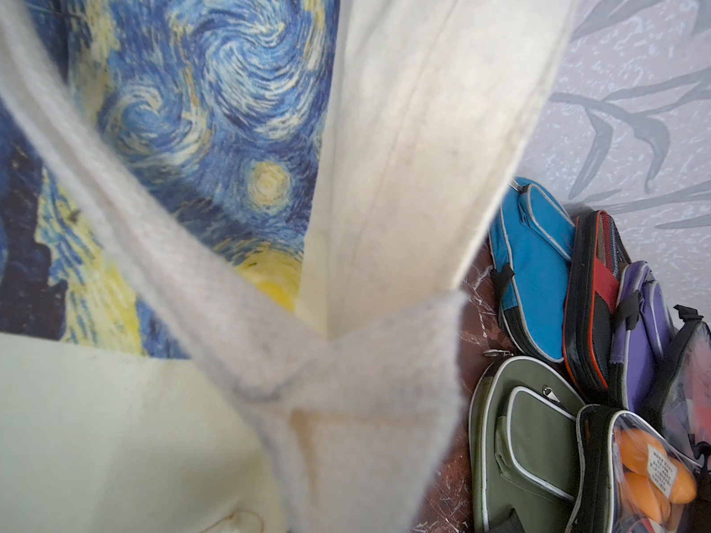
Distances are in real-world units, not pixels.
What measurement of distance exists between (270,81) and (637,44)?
462mm

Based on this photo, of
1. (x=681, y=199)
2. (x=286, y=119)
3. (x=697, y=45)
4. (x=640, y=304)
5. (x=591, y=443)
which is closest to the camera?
(x=286, y=119)

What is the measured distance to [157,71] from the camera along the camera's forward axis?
0.371 feet

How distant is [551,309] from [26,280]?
451 millimetres

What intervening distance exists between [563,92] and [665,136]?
14.3 cm

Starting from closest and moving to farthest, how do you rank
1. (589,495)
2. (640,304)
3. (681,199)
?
(589,495) → (640,304) → (681,199)

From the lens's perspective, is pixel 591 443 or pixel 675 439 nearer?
pixel 591 443

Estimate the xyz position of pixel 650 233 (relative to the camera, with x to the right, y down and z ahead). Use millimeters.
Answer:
(488, -51, 514)

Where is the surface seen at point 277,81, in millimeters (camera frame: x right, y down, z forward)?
(-35, -78, 132)

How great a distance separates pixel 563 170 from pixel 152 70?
55.8 cm

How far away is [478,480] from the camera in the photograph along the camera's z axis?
27.4cm

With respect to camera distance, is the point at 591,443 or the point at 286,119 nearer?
the point at 286,119

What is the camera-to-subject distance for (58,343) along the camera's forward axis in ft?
0.28

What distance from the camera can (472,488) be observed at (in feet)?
0.91

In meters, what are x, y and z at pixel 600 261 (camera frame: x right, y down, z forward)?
(0.334, -0.006, 0.421)

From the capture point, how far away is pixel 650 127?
0.41 meters

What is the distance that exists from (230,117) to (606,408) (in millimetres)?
430

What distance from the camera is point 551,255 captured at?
0.42m

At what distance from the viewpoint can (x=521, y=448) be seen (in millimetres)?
294

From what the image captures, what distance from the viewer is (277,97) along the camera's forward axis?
132mm

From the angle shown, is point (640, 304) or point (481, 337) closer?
point (481, 337)

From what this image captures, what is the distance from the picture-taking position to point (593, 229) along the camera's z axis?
451 millimetres

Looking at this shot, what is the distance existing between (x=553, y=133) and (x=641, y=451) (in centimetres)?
38.5
